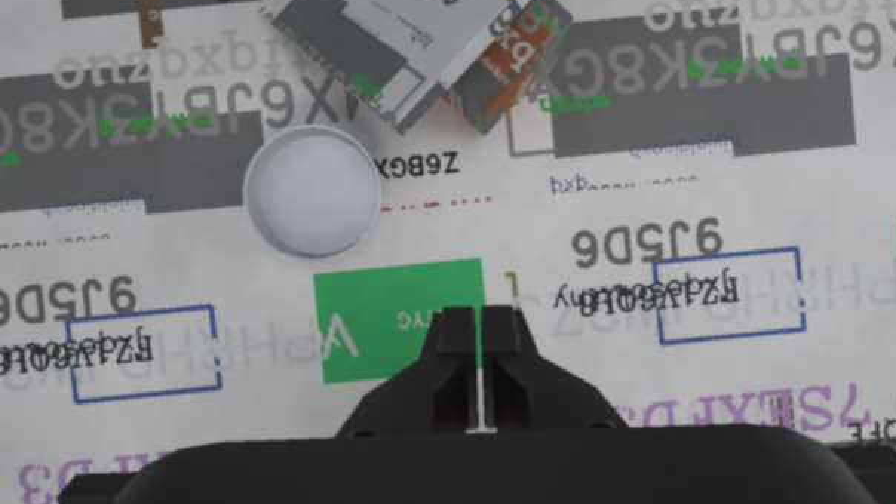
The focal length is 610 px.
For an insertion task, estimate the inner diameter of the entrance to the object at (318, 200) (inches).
2.2
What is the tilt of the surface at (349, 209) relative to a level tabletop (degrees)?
0
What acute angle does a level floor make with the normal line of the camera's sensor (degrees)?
87
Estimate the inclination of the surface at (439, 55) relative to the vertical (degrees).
50
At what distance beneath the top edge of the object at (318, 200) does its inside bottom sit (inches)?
0.5
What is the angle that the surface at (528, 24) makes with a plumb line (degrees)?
90
